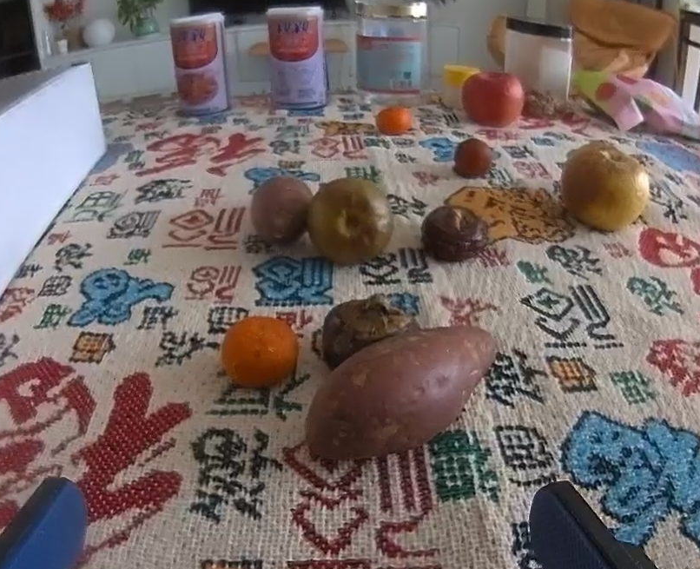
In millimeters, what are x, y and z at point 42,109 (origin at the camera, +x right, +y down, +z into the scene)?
(-229, -138, 343)

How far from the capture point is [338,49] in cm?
262.5

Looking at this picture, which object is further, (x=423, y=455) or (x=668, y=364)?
(x=668, y=364)

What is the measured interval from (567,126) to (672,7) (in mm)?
2271

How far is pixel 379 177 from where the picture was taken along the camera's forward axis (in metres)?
0.419

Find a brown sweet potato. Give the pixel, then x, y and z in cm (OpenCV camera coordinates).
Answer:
(399, 390), at (1.7, 3.5, 17.6)

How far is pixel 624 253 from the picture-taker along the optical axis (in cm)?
33.1

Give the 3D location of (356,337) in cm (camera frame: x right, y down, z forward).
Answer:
(0.3, 2.2, 22.0)

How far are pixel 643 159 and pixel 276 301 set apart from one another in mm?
438

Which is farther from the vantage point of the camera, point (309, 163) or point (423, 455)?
point (309, 163)

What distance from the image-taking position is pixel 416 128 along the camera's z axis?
1.778 ft

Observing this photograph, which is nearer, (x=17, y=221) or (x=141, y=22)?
(x=17, y=221)

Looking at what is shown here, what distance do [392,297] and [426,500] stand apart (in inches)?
4.94

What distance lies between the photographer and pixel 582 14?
222.9cm

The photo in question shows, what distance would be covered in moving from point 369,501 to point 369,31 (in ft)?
1.815

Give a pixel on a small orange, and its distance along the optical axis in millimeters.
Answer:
(259, 348), 215 millimeters

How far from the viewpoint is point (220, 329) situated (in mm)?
259

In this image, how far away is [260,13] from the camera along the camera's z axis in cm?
274.0

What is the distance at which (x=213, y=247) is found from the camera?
32.8cm
